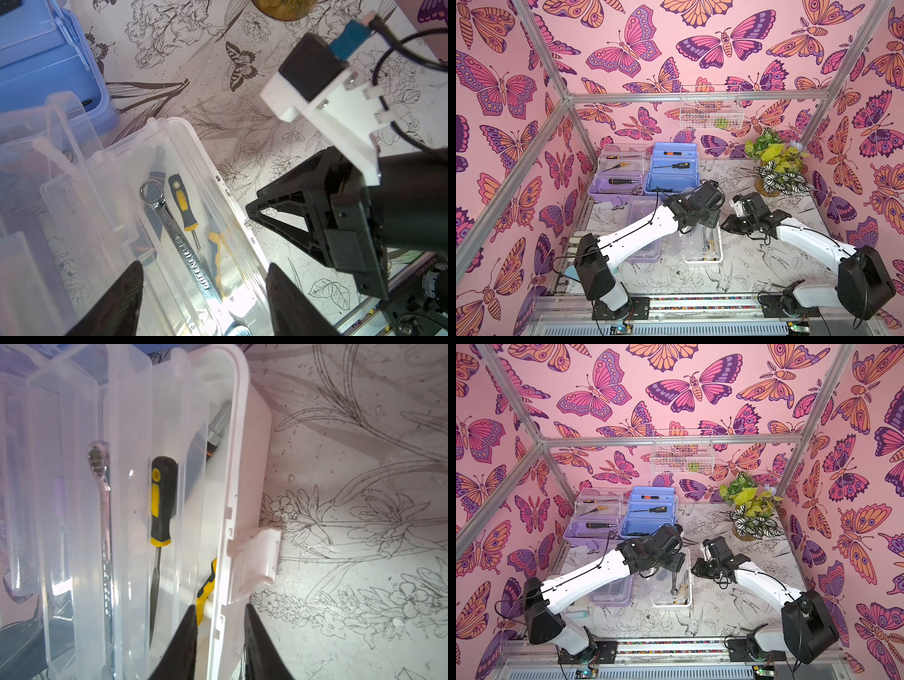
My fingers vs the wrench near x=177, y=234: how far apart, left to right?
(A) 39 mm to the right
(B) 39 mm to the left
B
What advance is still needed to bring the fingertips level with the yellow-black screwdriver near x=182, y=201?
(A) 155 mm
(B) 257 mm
A
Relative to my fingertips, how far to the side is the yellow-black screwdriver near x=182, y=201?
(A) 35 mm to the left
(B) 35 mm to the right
A
